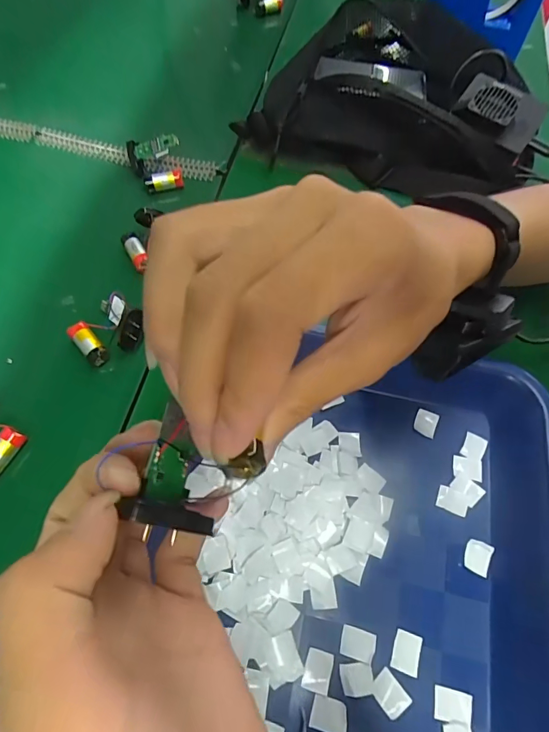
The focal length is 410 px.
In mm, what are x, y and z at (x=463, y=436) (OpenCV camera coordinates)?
(137, 51, 300)

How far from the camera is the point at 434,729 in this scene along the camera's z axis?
225 mm

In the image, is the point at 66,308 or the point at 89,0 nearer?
the point at 66,308

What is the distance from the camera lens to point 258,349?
0.107 meters

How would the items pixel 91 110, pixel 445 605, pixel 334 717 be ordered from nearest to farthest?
pixel 334 717, pixel 445 605, pixel 91 110

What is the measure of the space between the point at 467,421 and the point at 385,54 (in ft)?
1.491

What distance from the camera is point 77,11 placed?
2.020ft

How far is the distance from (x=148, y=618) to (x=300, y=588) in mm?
139

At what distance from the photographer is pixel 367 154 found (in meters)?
0.414

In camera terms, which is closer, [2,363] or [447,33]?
[2,363]

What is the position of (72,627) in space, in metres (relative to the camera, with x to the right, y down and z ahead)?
(-0.044, 0.057, 0.090)

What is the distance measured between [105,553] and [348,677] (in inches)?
7.81

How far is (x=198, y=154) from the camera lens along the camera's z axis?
3.066 feet

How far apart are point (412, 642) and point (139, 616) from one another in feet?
0.599

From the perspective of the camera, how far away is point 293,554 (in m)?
0.257

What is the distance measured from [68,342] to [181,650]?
25.6cm

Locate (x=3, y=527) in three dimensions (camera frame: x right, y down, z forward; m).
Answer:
(-0.267, 0.159, 0.408)

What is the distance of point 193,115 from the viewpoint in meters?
0.887

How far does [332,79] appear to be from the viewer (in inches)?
15.50

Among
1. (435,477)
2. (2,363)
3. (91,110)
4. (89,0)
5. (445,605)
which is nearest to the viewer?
(445,605)

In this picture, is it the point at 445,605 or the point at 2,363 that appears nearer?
the point at 445,605

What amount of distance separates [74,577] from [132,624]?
0.154 ft

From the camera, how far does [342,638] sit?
24.2 cm
